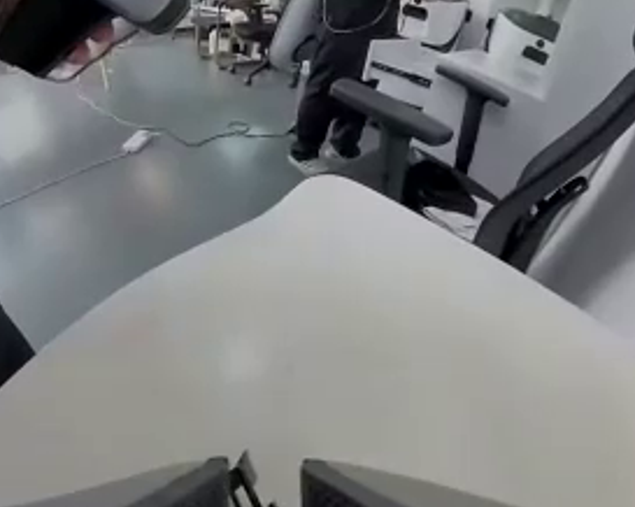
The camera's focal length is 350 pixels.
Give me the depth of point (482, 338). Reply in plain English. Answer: Depth: 19.2 cm.
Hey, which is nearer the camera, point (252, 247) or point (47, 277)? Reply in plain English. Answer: Point (252, 247).
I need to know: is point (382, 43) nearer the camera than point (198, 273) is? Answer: No
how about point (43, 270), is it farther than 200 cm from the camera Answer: No
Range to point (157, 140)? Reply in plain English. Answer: Somewhere near 198.8 cm.
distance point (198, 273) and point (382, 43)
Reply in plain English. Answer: I'd say 141.0 cm.
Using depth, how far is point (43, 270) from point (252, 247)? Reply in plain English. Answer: About 141.3 cm.
